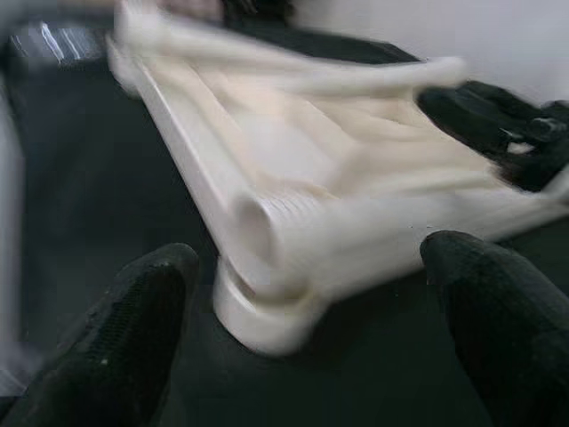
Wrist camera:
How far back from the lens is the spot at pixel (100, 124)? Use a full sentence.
In camera coordinates, the spot at pixel (100, 124) has a depth of 293mm.
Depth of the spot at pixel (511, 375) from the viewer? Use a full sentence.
The image puts the spot at pixel (511, 375) at a depth of 65mm.
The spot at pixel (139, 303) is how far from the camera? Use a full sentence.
From the viewpoint of this photo, the spot at pixel (139, 303) is 69mm away.
